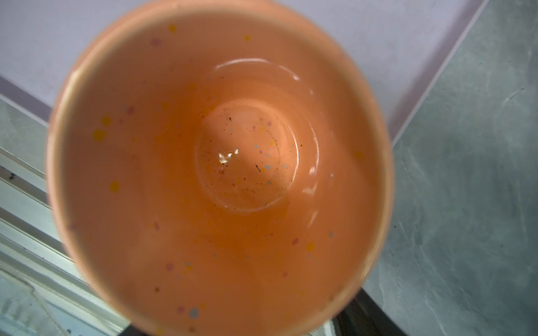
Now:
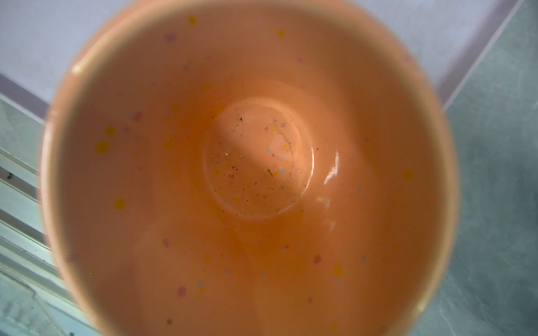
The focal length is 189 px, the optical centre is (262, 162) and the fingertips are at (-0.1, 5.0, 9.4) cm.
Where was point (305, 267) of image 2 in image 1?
[285, 249]
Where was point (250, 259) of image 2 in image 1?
[236, 245]
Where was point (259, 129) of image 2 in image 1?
[247, 127]
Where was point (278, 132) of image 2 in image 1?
[265, 131]
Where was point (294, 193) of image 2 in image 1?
[281, 187]
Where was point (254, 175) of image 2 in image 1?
[243, 171]
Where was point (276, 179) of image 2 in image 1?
[264, 175]
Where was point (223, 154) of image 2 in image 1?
[214, 151]
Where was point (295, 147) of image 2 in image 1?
[280, 145]
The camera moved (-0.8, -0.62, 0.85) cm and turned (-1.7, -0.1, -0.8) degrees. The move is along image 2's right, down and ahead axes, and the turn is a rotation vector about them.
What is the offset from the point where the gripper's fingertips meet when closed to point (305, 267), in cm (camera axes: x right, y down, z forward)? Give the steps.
Same point in image 1: (285, 249)
Lens distortion: small
Corrected for the turn = (285, 249) rotated by (1.7, 0.1, 0.8) degrees = (284, 243)
Disparity in y = 243 - 267 = -24 px
Pixels from centre = 243 - 162 = 81 px
Depth = (focal length * move down - pixels from centre * move ahead) / disparity = (189 * (-0.62) - 81 * 0.85) / (-24) = (-117.18 - 68.85) / (-24) = -186.03 / (-24) = 7.8 cm
Right of the camera ≈ 1.7 cm
Down from the camera ≈ 4.0 cm
Offset = (right, down, depth) - fingertips = (1.7, 4.0, 7.8) - (-0.1, 5.0, 9.4) = (1.8, -1.0, -1.6) cm
Would the fingertips close on that exact spot? maybe
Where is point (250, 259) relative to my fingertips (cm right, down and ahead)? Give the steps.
Same point in image 1: (236, 245)
Lens distortion: small
Corrected for the turn = (236, 245) rotated by (1.7, 0.1, 0.8) degrees = (236, 238)
Disparity in y = 238 - 259 = -21 px
Pixels from centre = 238 - 162 = 76 px
Depth = (focal length * move down - pixels from centre * move ahead) / disparity = (189 * (-0.62) - 76 * 0.85) / (-21) = (-117.18 - 64.6) / (-21) = -181.78 / (-21) = 8.7 cm
Right of the camera ≈ -0.6 cm
Down from the camera ≈ 4.2 cm
Offset = (right, down, depth) - fingertips = (-0.6, 4.2, 8.7) - (-0.1, 5.0, 9.4) = (-0.5, -0.8, -0.7) cm
Would the fingertips close on that exact spot? maybe
